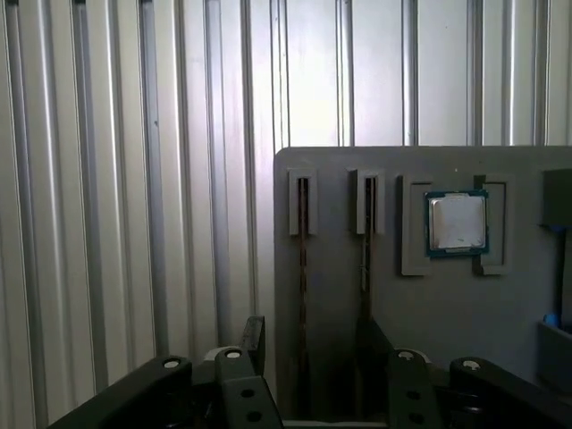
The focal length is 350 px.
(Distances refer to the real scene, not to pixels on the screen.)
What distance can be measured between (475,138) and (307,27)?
0.120 metres

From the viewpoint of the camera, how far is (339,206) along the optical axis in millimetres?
207

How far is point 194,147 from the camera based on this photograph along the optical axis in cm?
21.1

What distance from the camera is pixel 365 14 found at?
208 millimetres

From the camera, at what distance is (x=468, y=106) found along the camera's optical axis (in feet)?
0.689

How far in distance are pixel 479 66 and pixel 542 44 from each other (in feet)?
0.131

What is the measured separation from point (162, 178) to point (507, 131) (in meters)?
0.209

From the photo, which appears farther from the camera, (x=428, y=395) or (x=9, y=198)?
(x=9, y=198)

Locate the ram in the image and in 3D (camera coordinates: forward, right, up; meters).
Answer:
(303, 269), at (0.207, 0.010, -0.030)

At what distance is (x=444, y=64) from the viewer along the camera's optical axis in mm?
209

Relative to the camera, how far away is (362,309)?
8.31 inches

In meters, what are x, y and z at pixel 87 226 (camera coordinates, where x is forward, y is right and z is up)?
(0.214, -0.121, -0.005)

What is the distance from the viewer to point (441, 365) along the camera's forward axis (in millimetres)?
214

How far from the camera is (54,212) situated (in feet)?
0.698

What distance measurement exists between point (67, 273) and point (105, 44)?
14.0 cm

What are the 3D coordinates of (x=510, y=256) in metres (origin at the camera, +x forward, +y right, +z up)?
(0.200, 0.128, -0.022)
